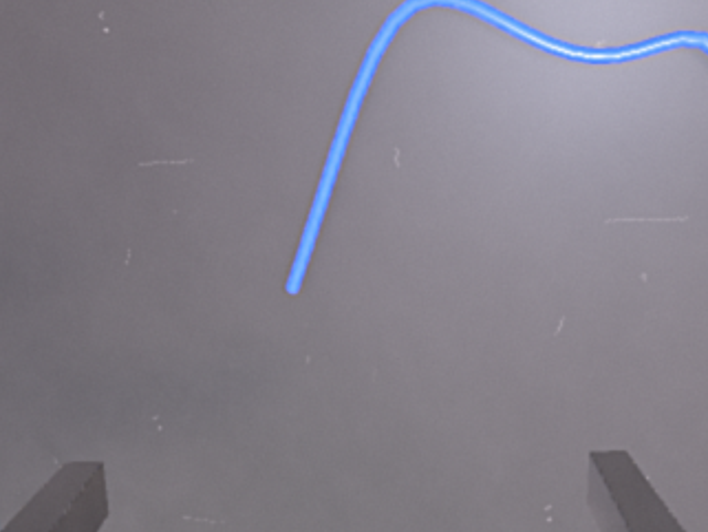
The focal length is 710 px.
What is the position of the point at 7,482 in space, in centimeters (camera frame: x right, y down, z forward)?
(-24.4, 15.2, 53.8)

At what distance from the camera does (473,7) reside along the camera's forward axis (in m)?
0.281

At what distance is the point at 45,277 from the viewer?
17.39 inches

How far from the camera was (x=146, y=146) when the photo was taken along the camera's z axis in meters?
0.376

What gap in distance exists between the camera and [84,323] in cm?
44.5

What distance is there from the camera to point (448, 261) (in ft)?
1.114

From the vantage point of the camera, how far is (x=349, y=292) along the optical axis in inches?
14.46

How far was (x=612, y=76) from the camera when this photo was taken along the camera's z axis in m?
0.278

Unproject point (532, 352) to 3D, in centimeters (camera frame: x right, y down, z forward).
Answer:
(8.7, 4.2, 34.3)

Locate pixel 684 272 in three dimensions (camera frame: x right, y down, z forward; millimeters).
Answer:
(144, 3, 300)

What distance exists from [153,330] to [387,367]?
144mm

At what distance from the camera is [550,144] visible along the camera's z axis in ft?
0.980

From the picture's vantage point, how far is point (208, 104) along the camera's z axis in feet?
1.157
